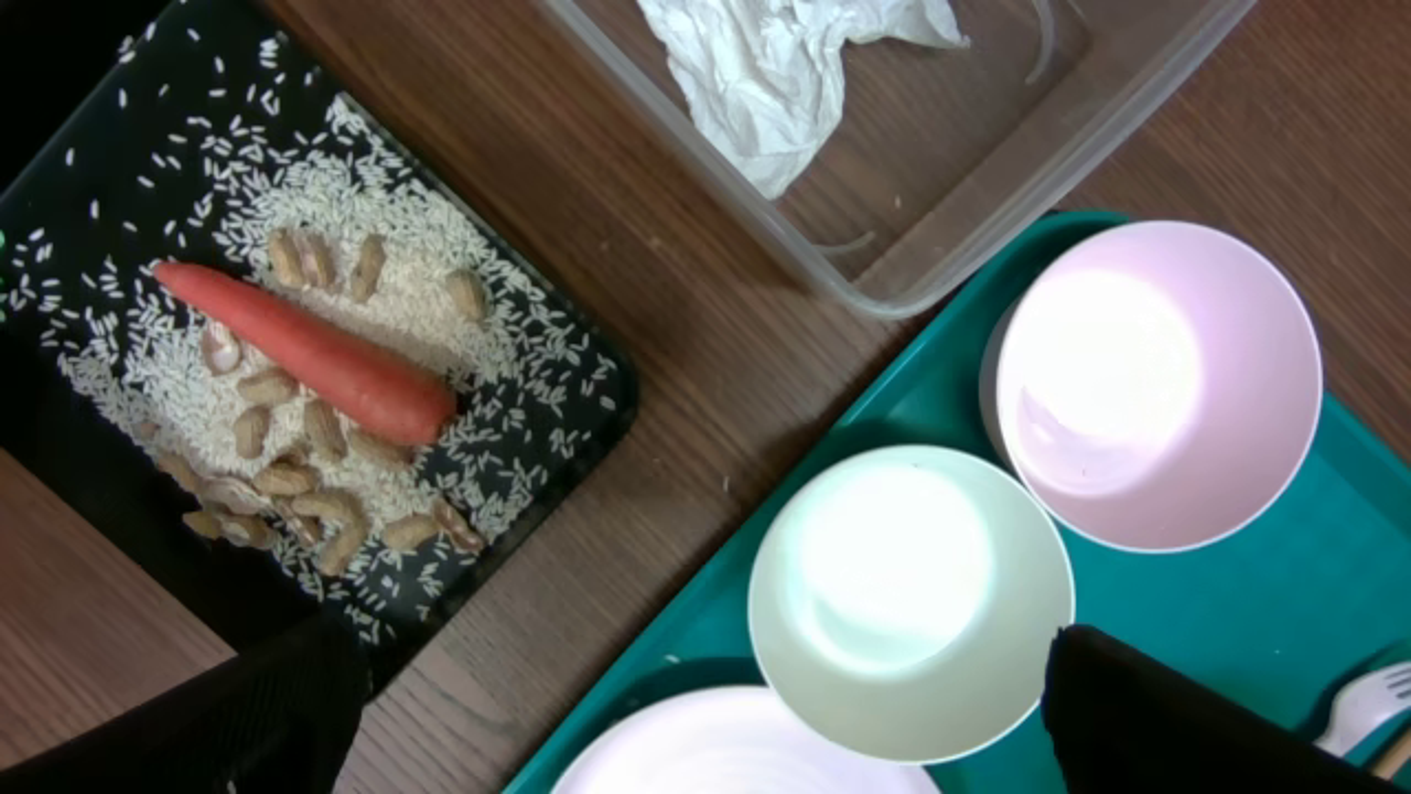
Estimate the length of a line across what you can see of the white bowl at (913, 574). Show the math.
Actual size: about 11.7 cm
Edges: (847, 745), (970, 458)
Size in pixels = sqrt((970 - 847)^2 + (745 - 458)^2) = 312 px
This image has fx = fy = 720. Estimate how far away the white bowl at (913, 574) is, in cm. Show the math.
Distance from the camera = focal length * actual size / size in pixels = 720 * 11.7 / 312 = 27.0 cm
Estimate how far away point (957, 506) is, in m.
0.289
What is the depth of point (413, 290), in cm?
29.3
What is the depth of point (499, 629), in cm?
31.2
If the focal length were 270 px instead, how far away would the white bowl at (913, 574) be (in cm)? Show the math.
Distance from the camera = focal length * actual size / size in pixels = 270 * 11.7 / 312 = 10.1 cm
